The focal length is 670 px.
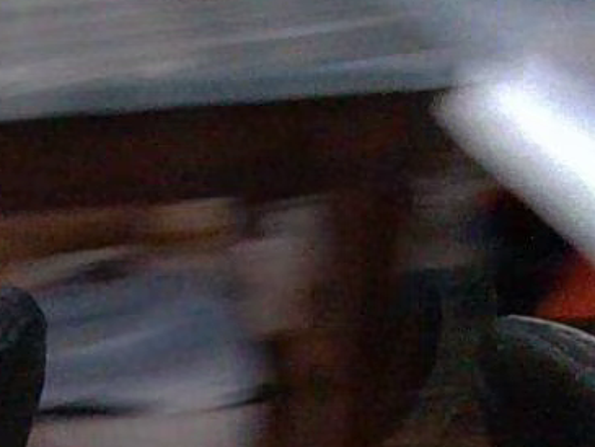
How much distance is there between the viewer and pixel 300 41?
430 mm

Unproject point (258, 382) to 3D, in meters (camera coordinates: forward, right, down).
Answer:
(0.854, -0.051, 0.209)

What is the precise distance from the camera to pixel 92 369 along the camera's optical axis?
2.691ft

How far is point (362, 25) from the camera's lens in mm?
458

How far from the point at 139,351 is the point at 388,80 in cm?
56.5

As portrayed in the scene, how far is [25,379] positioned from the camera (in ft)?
0.274

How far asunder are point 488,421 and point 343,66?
12.58 inches

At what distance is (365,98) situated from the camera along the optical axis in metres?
0.412

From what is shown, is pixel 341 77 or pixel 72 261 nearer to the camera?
pixel 341 77

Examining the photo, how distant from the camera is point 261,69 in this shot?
15.38 inches

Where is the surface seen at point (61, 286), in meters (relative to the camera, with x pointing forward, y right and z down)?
(0.942, -0.350, 0.092)

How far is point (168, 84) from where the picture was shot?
0.381 meters

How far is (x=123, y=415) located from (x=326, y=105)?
0.609m

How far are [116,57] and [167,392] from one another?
0.536 meters

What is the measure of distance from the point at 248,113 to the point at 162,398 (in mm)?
550

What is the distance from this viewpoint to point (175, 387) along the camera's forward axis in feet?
2.728

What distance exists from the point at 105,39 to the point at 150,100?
0.091m

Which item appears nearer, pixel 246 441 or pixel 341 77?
pixel 341 77

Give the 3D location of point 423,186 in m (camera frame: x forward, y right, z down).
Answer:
(0.467, 0.084, -0.024)

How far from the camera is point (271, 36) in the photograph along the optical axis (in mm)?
442
